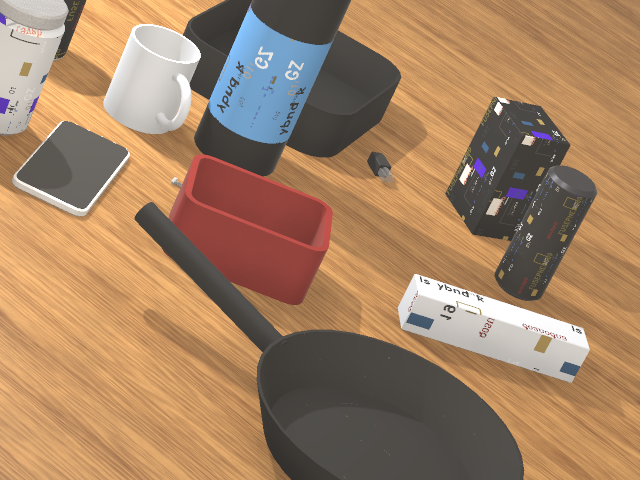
- How far away from the viewer does the bin located at (247, 242) sit (metres)?
- 1.95m.
- quick q: the box located at (492, 328) farther from cam than the spot at (495, 10)? Return a boolean.
- False
- Say the depth of the mug located at (153, 80). (Unit: metres)
- 2.12m.
- From the camera, how far is the phone located at (71, 168) (metres)?
- 2.01m.
- What's the range from the camera to the spot at (538, 179) (metres)?
- 2.24m.
- Estimate depth: the spot at (252, 54). (Unit: metres)
- 2.10m.
